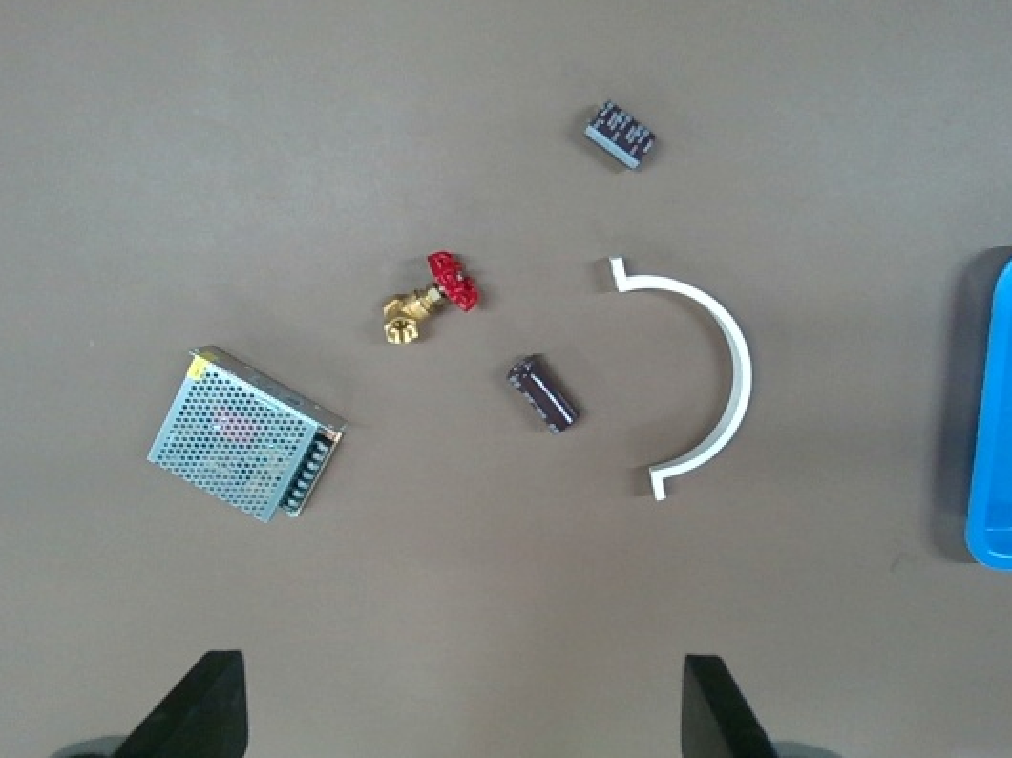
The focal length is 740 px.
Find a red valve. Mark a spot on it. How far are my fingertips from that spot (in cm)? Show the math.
Where the fingertips would meet: at (463, 694), depth: about 16.4 cm
Red valve: at (451, 277), depth: about 54.5 cm
Ahead = object depth - fingertip depth = 54.5 - 16.4 = 38.1 cm
Right of the fingertips: about -3.3 cm
Down from the fingertips: about -16.3 cm
Distance = sqrt(ahead^2 + right^2 + down^2) = sqrt(38.1^2 + (-3.3)^2 + (-16.3)^2) = 41.6 cm
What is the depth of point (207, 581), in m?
0.66
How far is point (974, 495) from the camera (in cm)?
58.8
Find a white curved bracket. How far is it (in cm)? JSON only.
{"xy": [680, 464], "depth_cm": 60.1}
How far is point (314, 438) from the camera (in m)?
0.59
